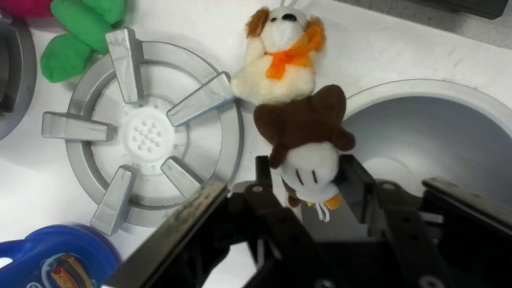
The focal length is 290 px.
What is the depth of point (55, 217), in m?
0.243
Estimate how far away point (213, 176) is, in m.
0.207
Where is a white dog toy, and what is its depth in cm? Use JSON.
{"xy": [276, 82], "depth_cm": 16.4}
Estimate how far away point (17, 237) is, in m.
0.253
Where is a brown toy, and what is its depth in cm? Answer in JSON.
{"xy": [302, 120], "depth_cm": 15.4}
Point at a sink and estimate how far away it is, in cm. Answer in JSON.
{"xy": [432, 87], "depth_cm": 19.6}
